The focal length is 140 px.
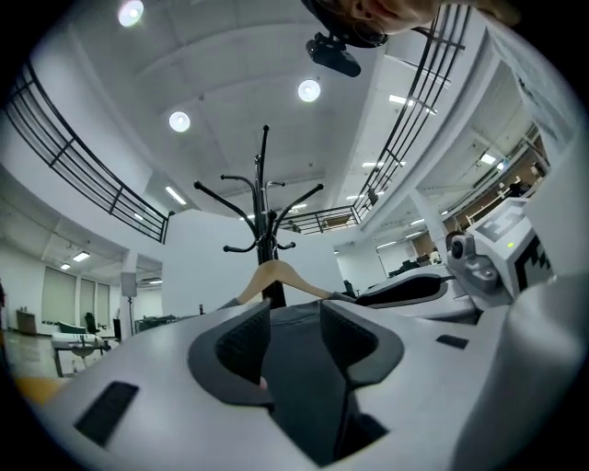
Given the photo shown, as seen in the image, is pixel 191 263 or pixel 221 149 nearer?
pixel 191 263

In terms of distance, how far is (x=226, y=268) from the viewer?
2563 mm

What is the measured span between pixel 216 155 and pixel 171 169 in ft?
5.364

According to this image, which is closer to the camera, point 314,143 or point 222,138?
point 222,138

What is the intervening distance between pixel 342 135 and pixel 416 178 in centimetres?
317.0

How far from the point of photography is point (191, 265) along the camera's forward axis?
2.429 meters

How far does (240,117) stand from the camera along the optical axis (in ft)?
10.253

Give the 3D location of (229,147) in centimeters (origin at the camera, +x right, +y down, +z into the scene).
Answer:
(-214.1, -288.2, 385.7)

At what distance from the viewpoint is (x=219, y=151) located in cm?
382.7

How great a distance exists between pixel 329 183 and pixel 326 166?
3.273 feet

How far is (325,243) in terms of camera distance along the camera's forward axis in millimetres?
3117

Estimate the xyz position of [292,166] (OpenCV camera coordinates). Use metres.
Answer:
(-0.109, -2.760, 5.249)

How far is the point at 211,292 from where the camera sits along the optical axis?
2.252 metres

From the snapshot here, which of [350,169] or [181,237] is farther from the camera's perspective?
[350,169]

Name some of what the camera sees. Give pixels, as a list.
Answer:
- black coat rack (265, 212)

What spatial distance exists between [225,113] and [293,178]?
3.613 meters

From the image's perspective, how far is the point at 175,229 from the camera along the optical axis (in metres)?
2.795

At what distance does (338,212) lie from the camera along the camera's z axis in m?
5.204
